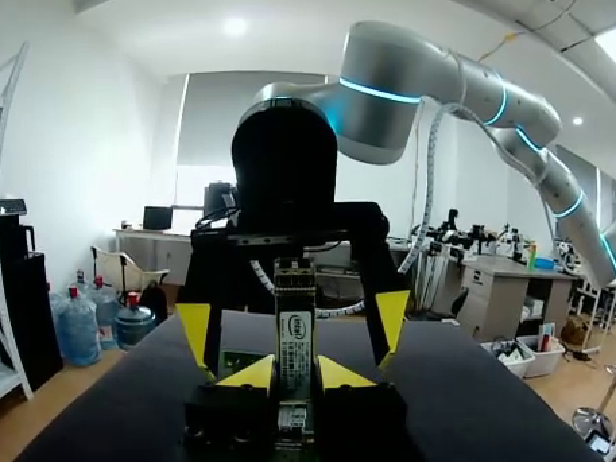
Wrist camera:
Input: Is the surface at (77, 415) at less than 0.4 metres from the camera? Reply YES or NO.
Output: YES.
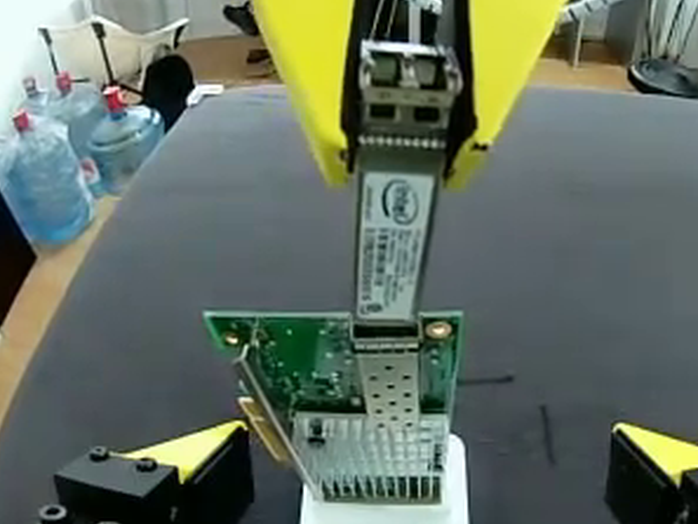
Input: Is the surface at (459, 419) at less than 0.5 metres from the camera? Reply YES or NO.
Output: YES.
